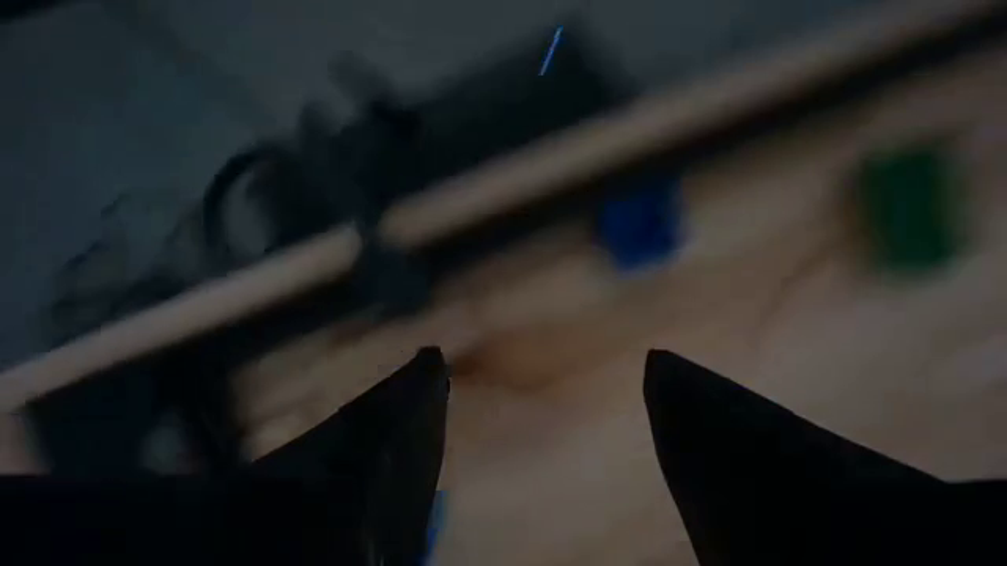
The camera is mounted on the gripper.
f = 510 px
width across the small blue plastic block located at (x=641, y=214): 4.0 centimeters
